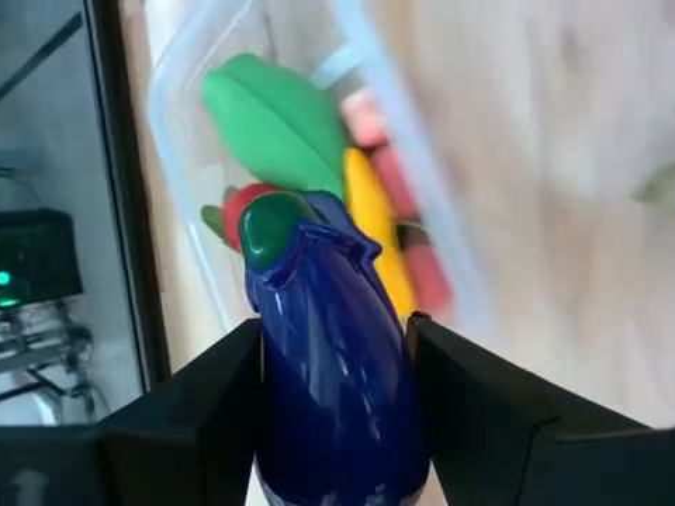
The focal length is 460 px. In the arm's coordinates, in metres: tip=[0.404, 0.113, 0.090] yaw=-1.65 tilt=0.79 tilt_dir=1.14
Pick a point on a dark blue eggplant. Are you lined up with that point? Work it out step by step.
Dark blue eggplant: pixel (326, 367)
Where the gripper would land, going straight down: (485, 287)
Error right in the picture ≈ 0.017 m (measured parallel to the ground, though from here the point appears left of the landing spot)
Error up in the picture ≈ 0.002 m
Picture right, in the arm's axes = (cos(yaw), sin(yaw)) = (cos(-1.65), sin(-1.65)) = (-0.079, -0.997)
Picture up, in the arm's axes = (-sin(yaw), cos(yaw)) = (0.997, -0.079)
Move = error right × picture right + error up × picture up = 0.017 × (-0.079, -0.997) + 0.002 × (0.997, -0.079) = (0.001, -0.017) m
Target = tip + move = (0.404, 0.113) + (0.001, -0.017) = (0.405, 0.096) m
Distance to move = √(0.001² + (-0.017)²) = 0.017 m
Lined up (within 0.02 m)? 0.017 < 0.02, so yes
